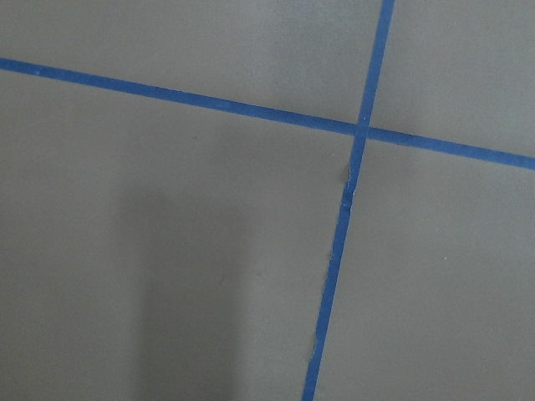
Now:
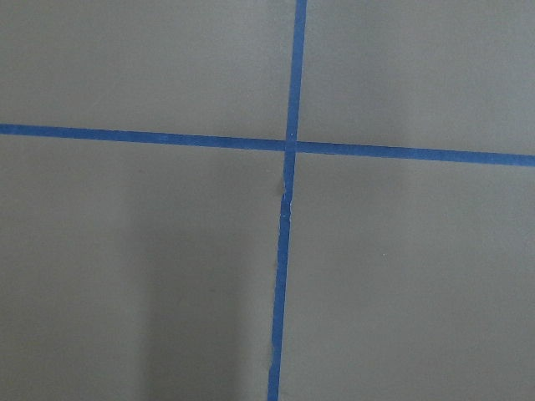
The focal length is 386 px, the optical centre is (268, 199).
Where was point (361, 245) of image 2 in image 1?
[422, 245]
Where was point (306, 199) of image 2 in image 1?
[370, 190]
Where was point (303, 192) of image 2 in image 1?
[368, 182]
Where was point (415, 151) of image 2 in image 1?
[492, 153]
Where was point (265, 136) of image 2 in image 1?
[335, 117]
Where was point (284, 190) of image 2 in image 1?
[348, 178]
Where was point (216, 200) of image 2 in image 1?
[274, 180]
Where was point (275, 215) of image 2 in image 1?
[335, 203]
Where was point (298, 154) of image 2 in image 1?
[368, 140]
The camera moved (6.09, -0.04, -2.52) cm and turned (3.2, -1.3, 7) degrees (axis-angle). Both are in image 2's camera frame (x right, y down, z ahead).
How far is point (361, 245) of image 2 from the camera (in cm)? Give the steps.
Match in image 1: (422, 245)
Lens distortion: small
Without the rotation = (422, 245) rotated by (-3.2, 1.3, -7) degrees = (439, 247)
Parallax in x = 439 - 361 = 78 px
Pixels from centre = 439 - 268 = 171 px
Depth = (focal length · move right - pixels from centre · move ahead) / parallax = (386 · 6.09 - 171 · (-2.52)) / 78 = (2350.74 - (-430.92)) / 78 = 2781.66 / 78 = 35.7 cm
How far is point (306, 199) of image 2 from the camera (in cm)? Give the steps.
Match in image 1: (370, 190)
Lens distortion: small
Without the rotation = (370, 190) rotated by (-3.2, 1.3, -7) degrees = (379, 199)
Parallax in x = 379 - 306 = 73 px
Pixels from centre = 379 - 268 = 111 px
Depth = (focal length · move right - pixels from centre · move ahead) / parallax = (386 · 6.09 - 111 · (-2.52)) / 73 = (2350.74 - (-279.72)) / 73 = 2630.46 / 73 = 36.0 cm
